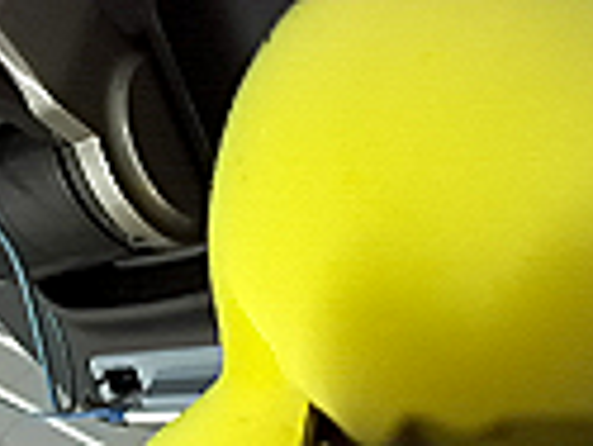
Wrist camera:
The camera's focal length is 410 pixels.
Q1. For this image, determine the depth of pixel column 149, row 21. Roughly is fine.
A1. 22 cm.

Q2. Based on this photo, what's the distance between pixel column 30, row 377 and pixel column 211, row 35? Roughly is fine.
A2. 98 cm.

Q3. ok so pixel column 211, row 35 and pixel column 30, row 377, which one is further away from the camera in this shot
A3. Pixel column 30, row 377.

